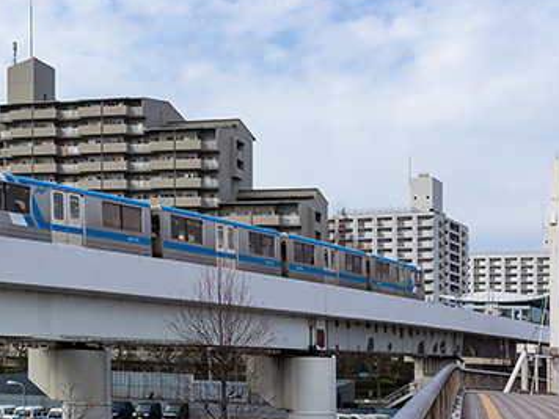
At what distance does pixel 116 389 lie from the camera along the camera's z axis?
225 feet

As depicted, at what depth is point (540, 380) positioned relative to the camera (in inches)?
2833

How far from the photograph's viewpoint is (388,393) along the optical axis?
253 feet

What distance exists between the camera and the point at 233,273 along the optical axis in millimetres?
27214

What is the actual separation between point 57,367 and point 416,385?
40498 mm

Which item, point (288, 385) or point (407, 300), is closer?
point (288, 385)

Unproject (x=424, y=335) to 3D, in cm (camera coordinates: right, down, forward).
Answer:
(727, 628, 4523)

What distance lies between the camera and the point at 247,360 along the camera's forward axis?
34.2m

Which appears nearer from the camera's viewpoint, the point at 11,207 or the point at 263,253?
the point at 11,207

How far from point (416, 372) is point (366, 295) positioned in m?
36.7

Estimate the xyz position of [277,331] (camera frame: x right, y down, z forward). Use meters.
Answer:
(-0.07, 4.09, 30.50)

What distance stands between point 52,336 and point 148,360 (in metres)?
49.6

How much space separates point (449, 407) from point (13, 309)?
35.5 ft

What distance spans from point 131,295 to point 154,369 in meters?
48.4

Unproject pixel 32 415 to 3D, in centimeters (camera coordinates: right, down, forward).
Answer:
(-1364, 1136, 5122)

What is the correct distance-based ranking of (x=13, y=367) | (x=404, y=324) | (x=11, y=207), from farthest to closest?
(x=13, y=367)
(x=404, y=324)
(x=11, y=207)

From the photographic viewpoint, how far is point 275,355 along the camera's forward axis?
33304 mm

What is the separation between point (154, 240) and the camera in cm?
3060

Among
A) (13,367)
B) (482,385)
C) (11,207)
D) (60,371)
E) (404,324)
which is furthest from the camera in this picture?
(13,367)

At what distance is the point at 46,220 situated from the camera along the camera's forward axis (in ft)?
85.5

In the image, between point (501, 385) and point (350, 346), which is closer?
point (350, 346)

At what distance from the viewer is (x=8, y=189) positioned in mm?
25148

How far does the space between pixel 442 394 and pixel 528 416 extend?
9.74m
